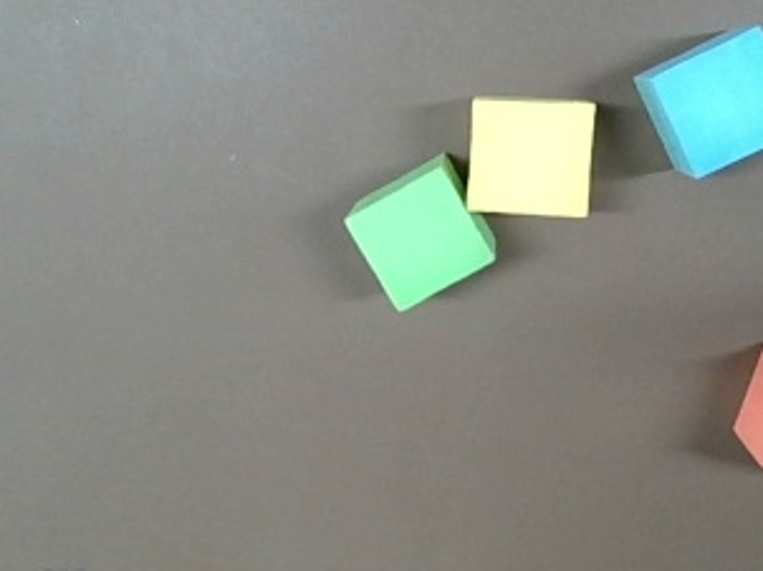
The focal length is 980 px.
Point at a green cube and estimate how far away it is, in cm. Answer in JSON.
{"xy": [420, 228], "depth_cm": 52.6}
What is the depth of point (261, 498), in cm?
62.5
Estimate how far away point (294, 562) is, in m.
0.632
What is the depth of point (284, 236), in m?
0.590
